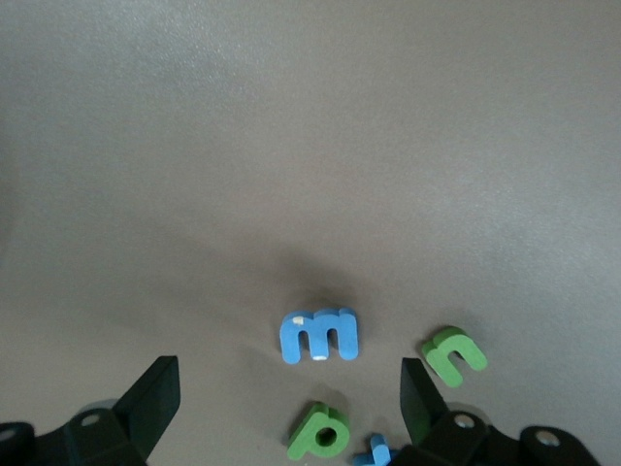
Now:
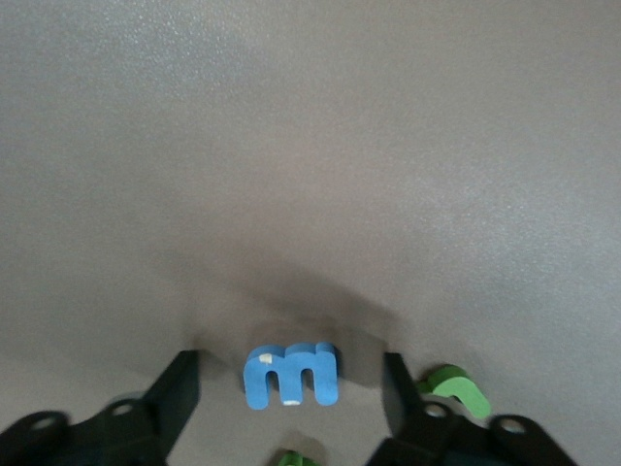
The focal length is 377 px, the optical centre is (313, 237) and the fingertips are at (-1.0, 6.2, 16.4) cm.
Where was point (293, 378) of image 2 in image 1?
[321, 336]
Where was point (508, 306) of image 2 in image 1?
[500, 275]
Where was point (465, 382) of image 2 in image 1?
[464, 339]
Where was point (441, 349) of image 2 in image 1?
[444, 312]
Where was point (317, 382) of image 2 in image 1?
[341, 340]
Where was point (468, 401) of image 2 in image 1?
[467, 355]
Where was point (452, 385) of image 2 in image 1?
[453, 342]
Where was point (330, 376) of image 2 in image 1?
[351, 335]
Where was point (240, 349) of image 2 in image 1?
[276, 312]
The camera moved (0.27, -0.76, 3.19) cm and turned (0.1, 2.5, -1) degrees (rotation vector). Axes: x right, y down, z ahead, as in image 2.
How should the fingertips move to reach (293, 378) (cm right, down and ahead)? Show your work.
Same point in image 1: (321, 336)
Lens distortion: small
Corrected for the turn = (321, 336) rotated by (-0.1, -2.5, 1) degrees = (303, 337)
Parallax in y = 337 - 378 = -41 px
Pixels from centre = 337 - 237 = 100 px
Depth = (focal length * move down - pixels from centre * move ahead) / parallax = (377 * (-0.76) - 100 * 3.19) / (-41) = (-286.52 - 319) / (-41) = -605.52 / (-41) = 14.8 cm
Right of the camera = (x - centre x) * depth / focal length = (293 - 313) * 14.8 / 377 = -0.8 cm
Down from the camera = (y - centre y) * depth / focal length = (378 - 237) * 14.8 / 377 = 5.5 cm
From the fingertips = (right, down, depth) - fingertips = (-0.8, 5.5, 14.8) - (-1.0, 6.2, 16.4) = (0.2, -0.7, -1.6) cm
If I closed now, would that point be between the fingertips? yes
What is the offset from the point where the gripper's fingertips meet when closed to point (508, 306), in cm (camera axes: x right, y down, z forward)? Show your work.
Same point in image 1: (500, 275)
Lens distortion: small
Corrected for the turn = (500, 275) rotated by (-0.1, -2.5, 1) degrees = (479, 278)
Parallax in x = 479 - 508 = -29 px
Pixels from centre = 479 - 313 = 166 px
Depth = (focal length * move right - pixels from centre * move ahead) / parallax = (377 * 0.27 - 166 * 3.19) / (-29) = (101.79 - 529.54) / (-29) = -427.75 / (-29) = 14.8 cm
Right of the camera = (x - centre x) * depth / focal length = (508 - 313) * 14.8 / 377 = 7.7 cm
Down from the camera = (y - centre y) * depth / focal length = (306 - 237) * 14.8 / 377 = 2.7 cm
From the fingertips = (right, down, depth) - fingertips = (7.7, 2.7, 14.8) - (-1.0, 6.2, 16.4) = (8.7, -3.5, -1.6) cm
If I closed now, would that point be between the fingertips? no
